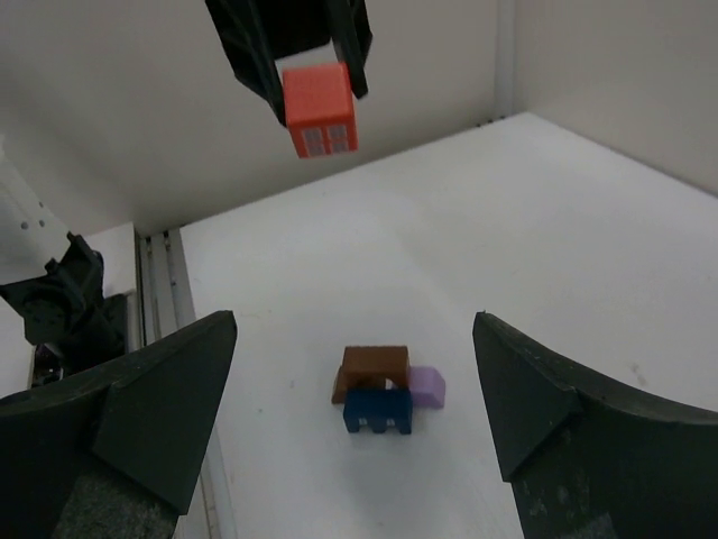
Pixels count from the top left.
Input: Which is at less depth: the point at (499, 73) or the point at (75, 514)?
Output: The point at (75, 514) is the nearer one.
Input: Which is at less depth: the point at (300, 321) or the point at (628, 33)?
Output: The point at (300, 321) is the nearer one.
Input: Which is at less depth: the point at (89, 144) or the point at (220, 522)?
Output: The point at (220, 522) is the nearer one.
Input: I'd like the distance from the camera to the point at (360, 394). Give it in centimetres.
Output: It's 40.5 centimeters away.
Input: The point at (89, 144) and the point at (628, 33): distance (centimetres)?
Output: Approximately 80.3 centimeters.
Input: what is distance between the point at (75, 514) and the point at (499, 73)
Give it in centimetres.
Output: Around 96.4 centimeters.
